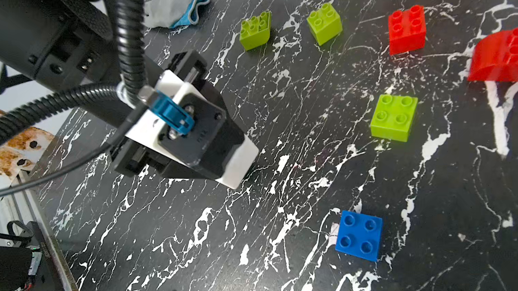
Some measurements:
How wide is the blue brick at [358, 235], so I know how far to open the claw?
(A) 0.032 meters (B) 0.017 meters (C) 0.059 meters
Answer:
(A)
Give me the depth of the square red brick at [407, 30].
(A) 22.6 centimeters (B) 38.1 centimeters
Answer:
(A)
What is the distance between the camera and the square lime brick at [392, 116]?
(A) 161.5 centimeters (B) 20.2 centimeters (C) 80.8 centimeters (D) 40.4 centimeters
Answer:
(B)
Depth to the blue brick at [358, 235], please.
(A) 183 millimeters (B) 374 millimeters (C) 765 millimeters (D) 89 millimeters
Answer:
(A)
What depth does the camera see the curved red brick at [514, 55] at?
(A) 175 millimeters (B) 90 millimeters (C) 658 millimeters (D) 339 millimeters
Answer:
(A)
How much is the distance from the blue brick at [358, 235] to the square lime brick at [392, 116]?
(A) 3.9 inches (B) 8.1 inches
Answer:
(A)
